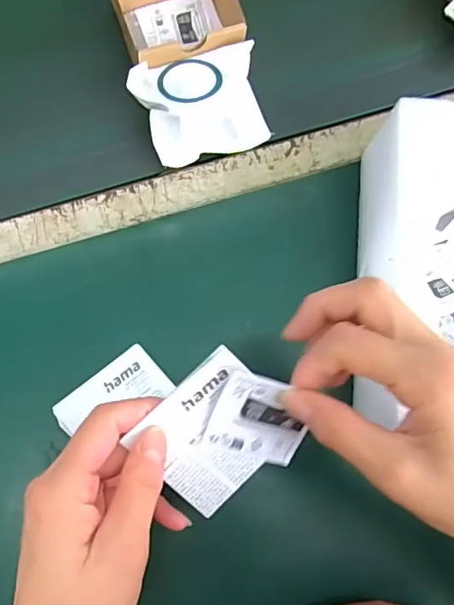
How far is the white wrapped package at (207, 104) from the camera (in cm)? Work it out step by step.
Edges: (125, 86), (250, 59)
Real span ≈ 11.2 cm
Span in pixels = sqrt((250 - 125)^2 + (86 - 59)^2) = 128 px
Focal length ≈ 500 px
Depth = focal length * real span / span in pixels = 500 * 11.2 / 128 = 43.8 cm
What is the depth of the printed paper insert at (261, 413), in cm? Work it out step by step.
Edges: (214, 405), (305, 435)
Real span ≈ 5.1 cm
Span in pixels = sqrt((305 - 214)^2 + (435 - 405)^2) = 96 px
Depth = focal length * real span / span in pixels = 500 * 5.1 / 96 = 26.6 cm
